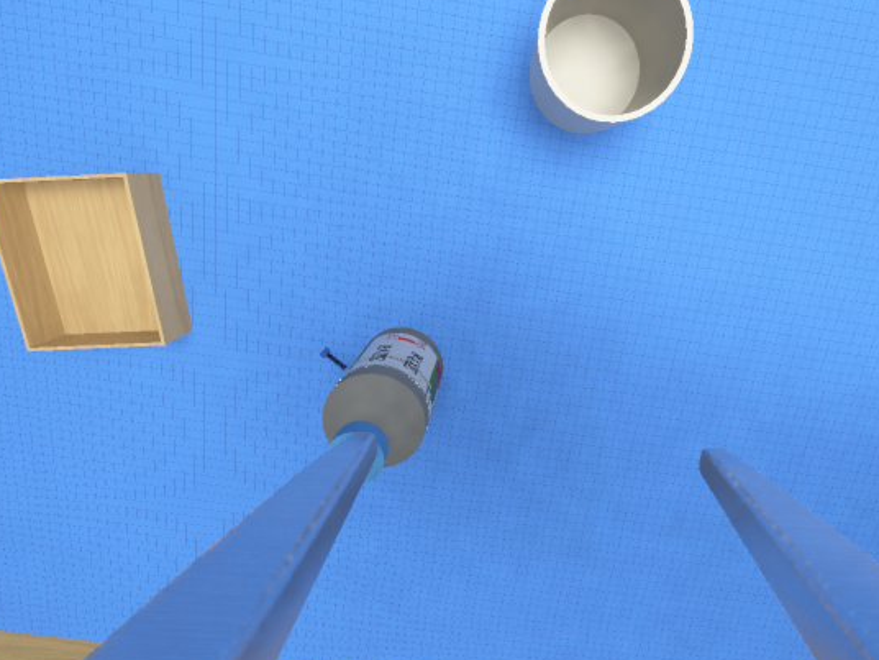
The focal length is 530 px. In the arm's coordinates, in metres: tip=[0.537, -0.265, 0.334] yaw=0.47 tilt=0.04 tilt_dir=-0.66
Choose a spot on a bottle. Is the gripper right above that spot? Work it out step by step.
Bottle: at (387, 396)
Going straight down, the gripper lands at: (517, 276)
Error right in the picture ≈ -0.073 m
Error up in the picture ≈ -0.051 m
Picture right, in the arm's axes = (cos(yaw), sin(yaw)) = (cos(0.47), sin(0.47)) = (0.892, 0.453)
Picture up, in the arm's axes = (-sin(yaw), cos(yaw)) = (-0.453, 0.892)
Move = error right × picture right + error up × picture up = -0.073 × (0.892, 0.453) + (-0.051) × (-0.453, 0.892) = (-0.042, -0.079) m
New position = tip + move = (0.537, -0.265) + (-0.042, -0.079) = (0.495, -0.344) m
Length of the move = √((-0.042)² + (-0.079)²) = 0.089 m
Lined up (within 0.02 m)? 0.089 ≥ 0.02, so no
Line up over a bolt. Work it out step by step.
Bolt: at (328, 355)
Going straight down, the gripper lands at: (517, 276)
Error right in the picture ≈ -0.139 m
Error up in the picture ≈ -0.065 m
Picture right, in the arm's axes = (cos(yaw), sin(yaw)) = (cos(0.47), sin(0.47)) = (0.892, 0.453)
Picture up, in the arm's axes = (-sin(yaw), cos(yaw)) = (-0.453, 0.892)
Move = error right × picture right + error up × picture up = -0.139 × (0.892, 0.453) + (-0.065) × (-0.453, 0.892) = (-0.095, -0.121) m
New position = tip + move = (0.537, -0.265) + (-0.095, -0.121) = (0.442, -0.386) m
Length of the move = √((-0.095)² + (-0.121)²) = 0.154 m
Lined up to begin with (within 0.02 m)? 0.154 ≥ 0.02, so no
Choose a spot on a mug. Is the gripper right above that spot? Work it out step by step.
Mug: at (612, 38)
Going straight down, the gripper lands at: (517, 276)
Error right in the picture ≈ 0.052 m
Error up in the picture ≈ 0.158 m
Picture right, in the arm's axes = (cos(yaw), sin(yaw)) = (cos(0.47), sin(0.47)) = (0.892, 0.453)
Picture up, in the arm's axes = (-sin(yaw), cos(yaw)) = (-0.453, 0.892)
Move = error right × picture right + error up × picture up = 0.052 × (0.892, 0.453) + 0.158 × (-0.453, 0.892) = (-0.025, 0.164) m
New position = tip + move = (0.537, -0.265) + (-0.025, 0.164) = (0.512, -0.101) m
Length of the move = √((-0.025)² + 0.164²) = 0.166 m
Lined up (within 0.02 m)? 0.166 ≥ 0.02, so no
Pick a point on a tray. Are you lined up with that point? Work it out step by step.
Tray: at (89, 260)
Going straight down, the gripper lands at: (517, 276)
Error right in the picture ≈ -0.307 m
Error up in the picture ≈ -0.001 m
Picture right, in the arm's axes = (cos(yaw), sin(yaw)) = (cos(0.47), sin(0.47)) = (0.892, 0.453)
Picture up, in the arm's axes = (-sin(yaw), cos(yaw)) = (-0.453, 0.892)
Move = error right × picture right + error up × picture up = -0.307 × (0.892, 0.453) + (-0.001) × (-0.453, 0.892) = (-0.273, -0.140) m
New position = tip + move = (0.537, -0.265) + (-0.273, -0.140) = (0.264, -0.405) m
Length of the move = √((-0.273)² + (-0.140)²) = 0.307 m
Lined up (within 0.02 m)? 0.307 ≥ 0.02, so no
